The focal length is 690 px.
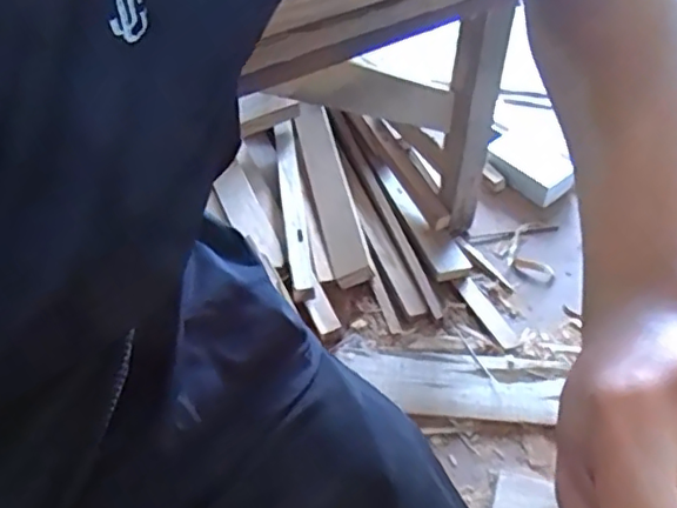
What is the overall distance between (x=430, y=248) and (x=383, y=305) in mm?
158

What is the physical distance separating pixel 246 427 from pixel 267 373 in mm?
35

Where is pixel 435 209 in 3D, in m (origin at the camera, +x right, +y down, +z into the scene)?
(0.200, -0.091, 1.428)

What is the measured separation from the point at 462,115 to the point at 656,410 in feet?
3.593

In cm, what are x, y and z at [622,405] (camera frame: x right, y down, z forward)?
(7.9, 4.2, 19.1)

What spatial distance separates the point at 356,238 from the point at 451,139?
28.5cm

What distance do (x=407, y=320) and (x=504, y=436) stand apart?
27.9 cm

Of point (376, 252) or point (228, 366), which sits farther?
point (376, 252)

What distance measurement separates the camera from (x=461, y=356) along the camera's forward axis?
126.2 centimetres

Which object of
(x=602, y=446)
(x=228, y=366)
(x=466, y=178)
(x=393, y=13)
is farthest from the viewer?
(x=466, y=178)

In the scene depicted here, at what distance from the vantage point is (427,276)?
136.3 centimetres

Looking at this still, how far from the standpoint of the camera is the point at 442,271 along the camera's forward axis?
1.363 metres

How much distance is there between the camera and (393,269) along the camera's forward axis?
4.539ft

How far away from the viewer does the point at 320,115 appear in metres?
1.630

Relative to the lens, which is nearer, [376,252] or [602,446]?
[602,446]

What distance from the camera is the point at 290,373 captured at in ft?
1.455

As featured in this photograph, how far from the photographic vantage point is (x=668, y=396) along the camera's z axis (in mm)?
189

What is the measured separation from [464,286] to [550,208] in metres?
0.309

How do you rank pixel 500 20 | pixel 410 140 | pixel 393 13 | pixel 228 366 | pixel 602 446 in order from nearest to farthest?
pixel 602 446, pixel 228 366, pixel 393 13, pixel 500 20, pixel 410 140

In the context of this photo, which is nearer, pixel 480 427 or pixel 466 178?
pixel 480 427

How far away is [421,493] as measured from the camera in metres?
0.446

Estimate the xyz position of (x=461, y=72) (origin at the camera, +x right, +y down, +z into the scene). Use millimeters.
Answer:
(210, -310, 1179)

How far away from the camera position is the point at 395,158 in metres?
1.499
